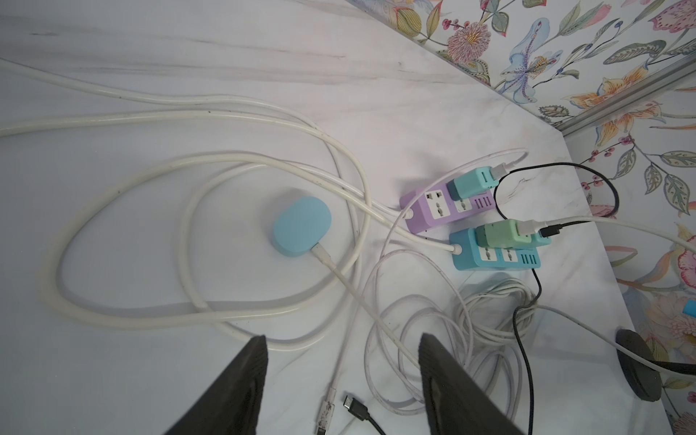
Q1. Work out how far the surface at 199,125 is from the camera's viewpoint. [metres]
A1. 0.23 m, roughly.

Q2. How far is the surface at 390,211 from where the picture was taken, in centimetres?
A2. About 30 cm from the camera.

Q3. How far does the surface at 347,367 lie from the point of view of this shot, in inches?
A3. It's roughly 9 in from the lens.

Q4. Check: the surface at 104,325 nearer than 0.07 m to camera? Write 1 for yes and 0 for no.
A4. 0

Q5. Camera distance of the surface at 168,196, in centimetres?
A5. About 20 cm from the camera.

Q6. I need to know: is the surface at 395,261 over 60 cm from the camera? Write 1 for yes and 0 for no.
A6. 0

